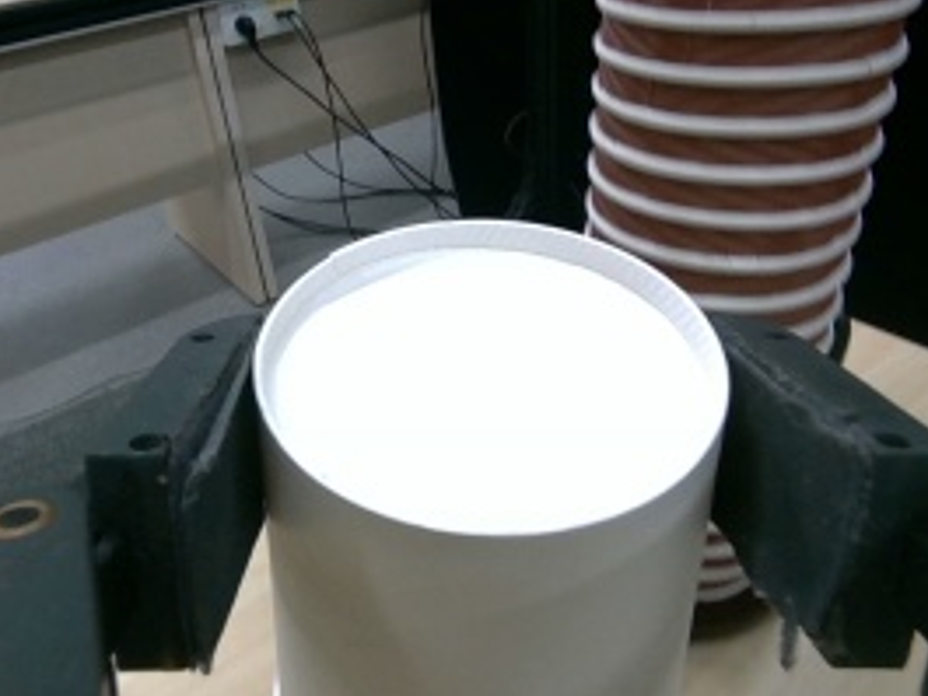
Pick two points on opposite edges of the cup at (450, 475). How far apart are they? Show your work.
True size ≈ 4.8 cm
Endpoints: (267, 475), (712, 475)
Size in the image = 712 - 267 = 445 px
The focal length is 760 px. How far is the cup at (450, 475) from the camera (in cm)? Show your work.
Depth = focal length * true size / size in the image = 760 * 4.8 / 445 = 8.2 cm
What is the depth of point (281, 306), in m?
0.094
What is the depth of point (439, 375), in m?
0.090
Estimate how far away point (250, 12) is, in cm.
146.4
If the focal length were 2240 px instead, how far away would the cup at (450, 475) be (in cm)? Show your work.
Depth = focal length * true size / size in the image = 2240 * 4.8 / 445 = 24.2 cm
